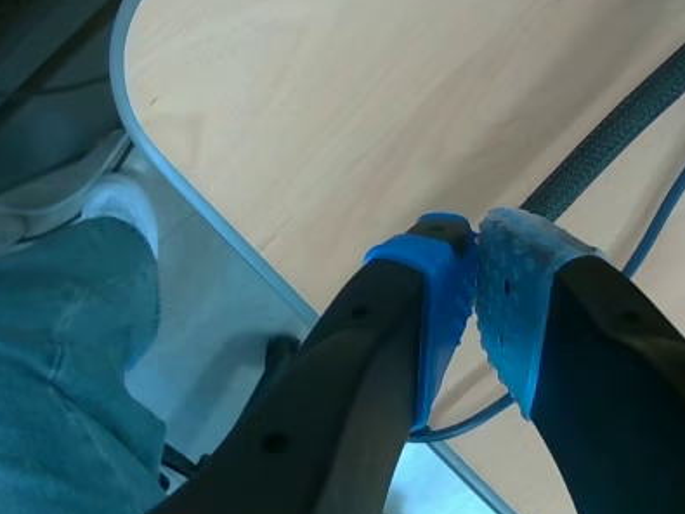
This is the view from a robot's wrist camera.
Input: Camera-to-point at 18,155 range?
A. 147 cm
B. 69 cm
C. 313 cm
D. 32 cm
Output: B
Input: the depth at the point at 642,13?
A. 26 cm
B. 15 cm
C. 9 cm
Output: A
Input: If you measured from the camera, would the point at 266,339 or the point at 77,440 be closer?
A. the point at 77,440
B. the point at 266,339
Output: A
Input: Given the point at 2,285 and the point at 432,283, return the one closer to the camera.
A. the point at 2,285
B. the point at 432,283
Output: B
